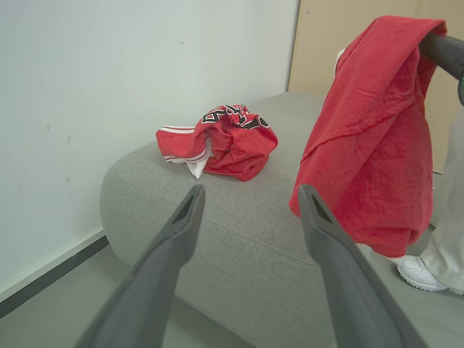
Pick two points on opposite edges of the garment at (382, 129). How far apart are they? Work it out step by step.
Physical span ≈ 11.9 cm
Opposite edges: (321, 112), (430, 142)
Span in pixels = √((430 − 321)² + (142 − 112)²) = 113 px
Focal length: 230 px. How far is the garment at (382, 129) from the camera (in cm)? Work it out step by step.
Depth = focal length × physical span / span in pixels = 230 × 11.9 / 113 = 24.2 cm
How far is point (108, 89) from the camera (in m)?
0.57
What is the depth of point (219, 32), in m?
0.84
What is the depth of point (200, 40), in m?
0.78
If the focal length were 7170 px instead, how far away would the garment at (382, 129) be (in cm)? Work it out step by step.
Depth = focal length × physical span / span in pixels = 7170 × 11.9 / 113 = 755.1 cm
